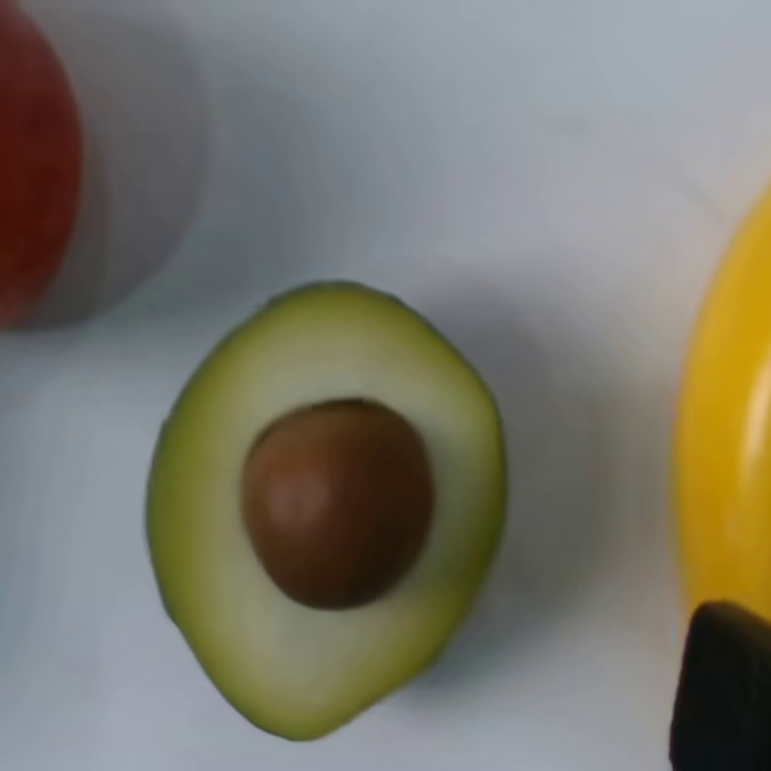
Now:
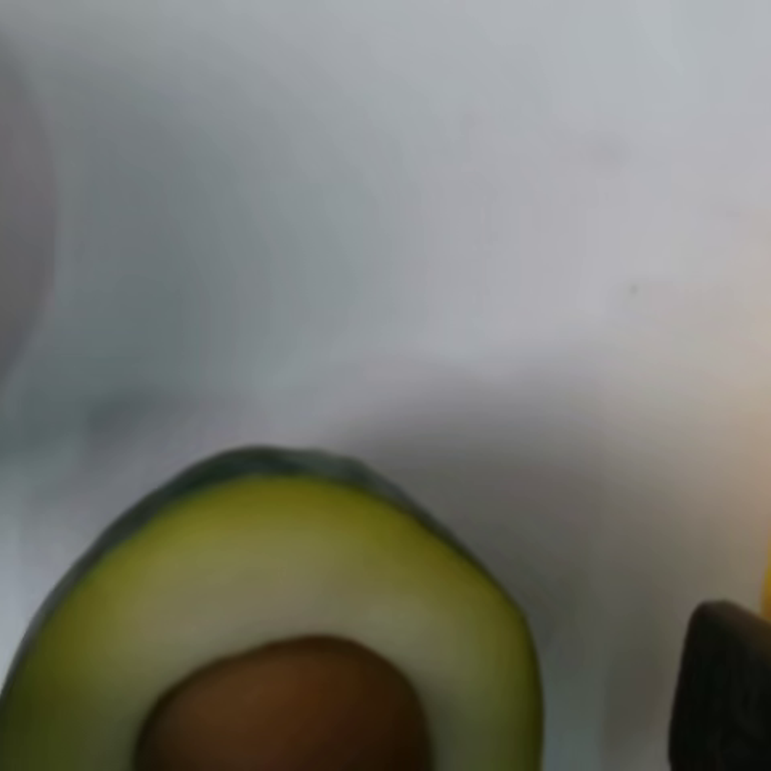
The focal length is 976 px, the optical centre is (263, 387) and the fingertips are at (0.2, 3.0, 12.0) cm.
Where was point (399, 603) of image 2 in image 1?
[413, 380]
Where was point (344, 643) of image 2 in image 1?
[378, 404]
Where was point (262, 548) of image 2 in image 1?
[328, 334]
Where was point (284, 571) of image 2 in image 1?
[341, 351]
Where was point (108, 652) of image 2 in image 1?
[233, 396]
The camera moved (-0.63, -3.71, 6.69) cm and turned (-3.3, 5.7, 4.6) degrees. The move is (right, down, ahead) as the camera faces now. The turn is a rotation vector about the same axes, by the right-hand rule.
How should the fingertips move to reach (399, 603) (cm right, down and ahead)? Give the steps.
In image 1: (413, 380)
Lens distortion: small
Corrected for the turn = (413, 380) rotated by (3.3, -5.7, -4.6) degrees = (312, 316)
Parallax in y = 316 − 603 = -287 px
Pixels from centre = 316 − 387 = -71 px
Depth = (focal length × move down − pixels from centre × move ahead) / parallax = (976 × (-3.71) − (-71) × 6.69) / (-287) = (-3620.96 − (-474.99)) / (-287) = -3145.97 / (-287) = 11.0 cm
Right of the camera = (x − centre x) × depth / focal length = (399 − 263) × 11.0 / 976 = 1.5 cm
Down from the camera = (y − centre y) × depth / focal length = (603 − 387) × 11.0 / 976 = 2.4 cm
Offset = (right, down, depth) − fingertips = (1.5, 2.4, 11.0) − (0.2, 3.0, 12.0) = (1.3, -0.6, -1.0) cm
Is that point where the fingertips would close? yes
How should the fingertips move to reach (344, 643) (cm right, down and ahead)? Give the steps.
In image 1: (378, 404)
Lens distortion: small
Corrected for the turn = (378, 404) rotated by (3.3, -5.7, -4.6) degrees = (279, 343)
Parallax in y = 343 − 643 = -300 px
Pixels from centre = 343 − 387 = -44 px
Depth = (focal length × move down − pixels from centre × move ahead) / parallax = (976 × (-3.71) − (-44) × 6.69) / (-300) = (-3620.96 − (-294.36)) / (-300) = -3326.6 / (-300) = 11.1 cm
Right of the camera = (x − centre x) × depth / focal length = (344 − 263) × 11.1 / 976 = 0.9 cm
Down from the camera = (y − centre y) × depth / focal length = (643 − 387) × 11.1 / 976 = 2.9 cm
Offset = (right, down, depth) − fingertips = (0.9, 2.9, 11.1) − (0.2, 3.0, 12.0) = (0.7, -0.1, -0.9) cm
Is that point where the fingertips would close? yes
